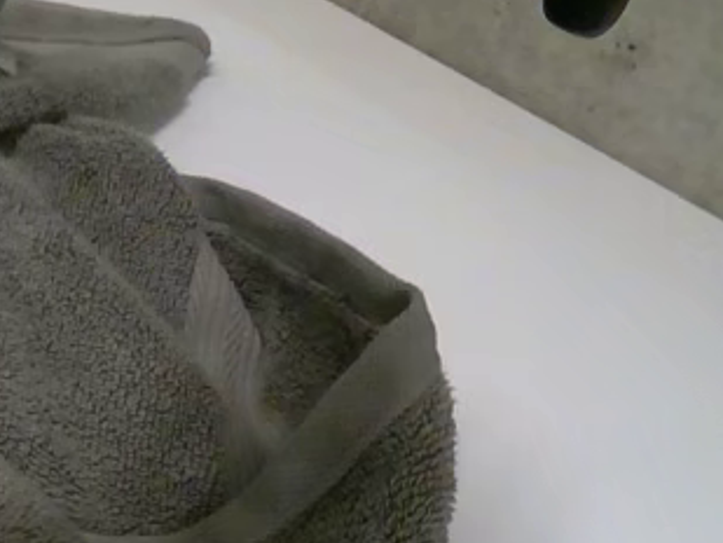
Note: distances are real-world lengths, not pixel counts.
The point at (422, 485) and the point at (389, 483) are 0.8 centimeters apart.
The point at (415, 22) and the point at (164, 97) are 35.6 centimeters apart.
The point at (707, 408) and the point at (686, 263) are 17.6 centimeters apart.
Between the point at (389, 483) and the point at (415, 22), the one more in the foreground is the point at (389, 483).
